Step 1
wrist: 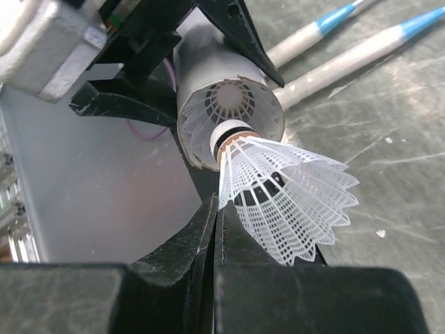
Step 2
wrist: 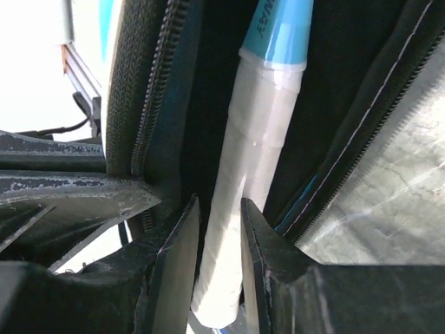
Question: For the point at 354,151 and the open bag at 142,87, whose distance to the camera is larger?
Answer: point at 354,151

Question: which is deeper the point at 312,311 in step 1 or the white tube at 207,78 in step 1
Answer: white tube at 207,78 in step 1

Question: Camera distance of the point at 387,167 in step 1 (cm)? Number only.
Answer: 38.4

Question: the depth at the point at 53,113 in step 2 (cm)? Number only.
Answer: 62.9

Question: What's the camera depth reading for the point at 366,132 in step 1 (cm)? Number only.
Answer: 39.8

